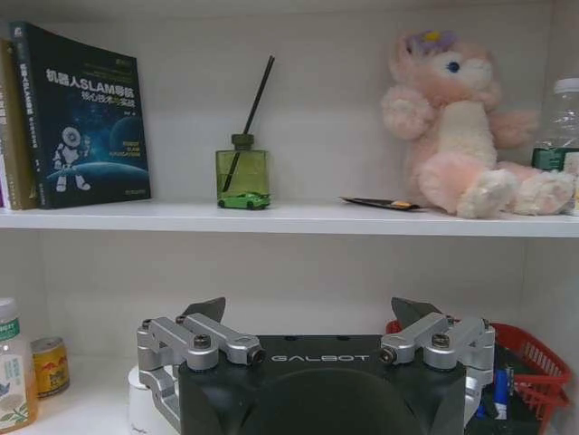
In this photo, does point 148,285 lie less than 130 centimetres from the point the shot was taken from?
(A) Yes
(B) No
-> A
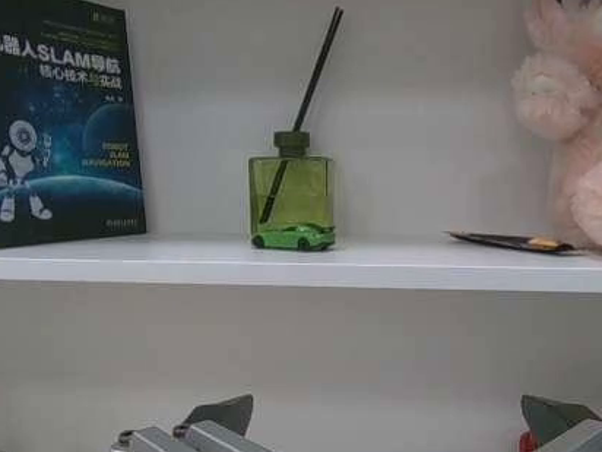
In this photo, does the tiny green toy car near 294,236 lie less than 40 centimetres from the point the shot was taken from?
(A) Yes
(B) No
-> B
